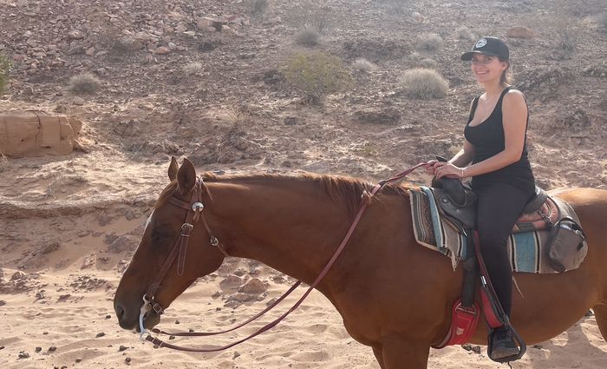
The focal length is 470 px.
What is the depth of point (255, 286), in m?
6.434
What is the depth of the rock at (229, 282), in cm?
669.9
